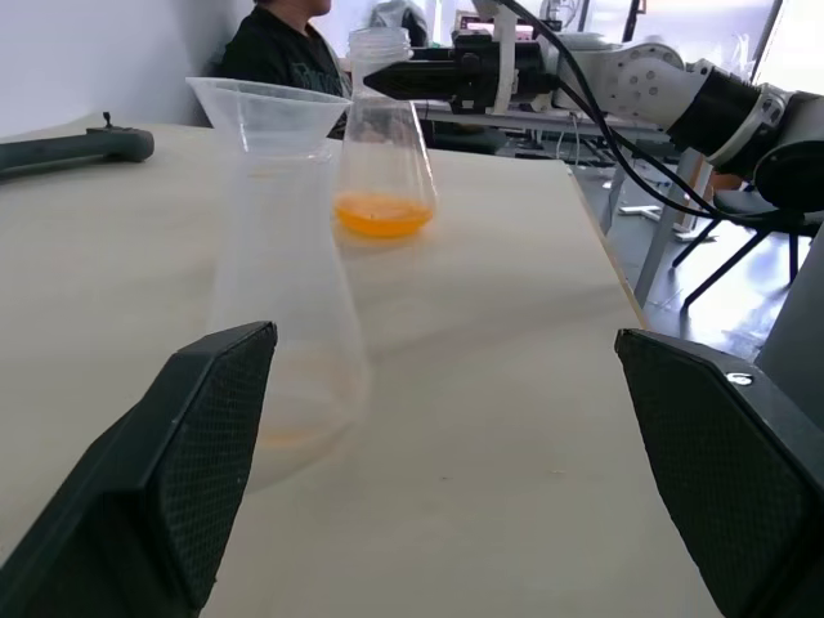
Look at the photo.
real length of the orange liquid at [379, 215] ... 8.3 cm
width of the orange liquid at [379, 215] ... 3.8 cm
